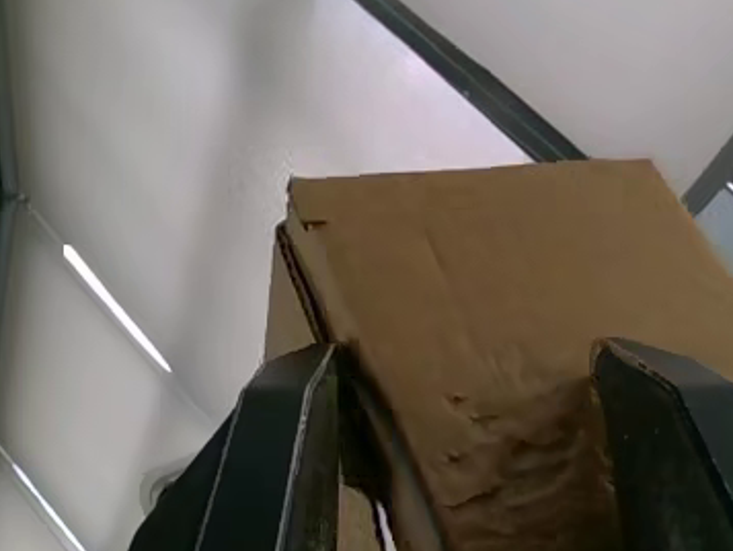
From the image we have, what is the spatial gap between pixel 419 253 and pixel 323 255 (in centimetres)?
1.3

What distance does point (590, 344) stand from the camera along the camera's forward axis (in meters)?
0.112

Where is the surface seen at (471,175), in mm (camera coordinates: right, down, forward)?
(16, -15, 125)

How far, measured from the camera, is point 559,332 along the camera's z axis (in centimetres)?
11.1

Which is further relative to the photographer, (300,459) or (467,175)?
(467,175)

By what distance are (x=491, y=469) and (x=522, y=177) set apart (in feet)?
0.168

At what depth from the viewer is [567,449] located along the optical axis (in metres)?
0.100

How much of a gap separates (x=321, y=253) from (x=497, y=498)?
0.040 metres

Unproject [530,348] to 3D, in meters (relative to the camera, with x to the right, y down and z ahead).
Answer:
(0.023, 0.010, 0.109)

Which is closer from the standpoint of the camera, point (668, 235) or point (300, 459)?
point (300, 459)

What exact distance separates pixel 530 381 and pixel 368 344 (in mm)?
23

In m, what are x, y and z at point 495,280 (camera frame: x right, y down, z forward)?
(0.018, 0.001, 0.111)

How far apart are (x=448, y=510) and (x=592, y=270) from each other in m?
0.045

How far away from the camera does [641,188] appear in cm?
14.1

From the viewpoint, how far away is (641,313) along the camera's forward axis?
0.118m

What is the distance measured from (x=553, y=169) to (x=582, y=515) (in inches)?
2.47

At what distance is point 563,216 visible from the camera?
12.4cm

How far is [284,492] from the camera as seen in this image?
6.9 centimetres

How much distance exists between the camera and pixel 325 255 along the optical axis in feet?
0.360

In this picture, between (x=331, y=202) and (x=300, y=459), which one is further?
(x=331, y=202)

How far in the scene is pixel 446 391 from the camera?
10.3 cm
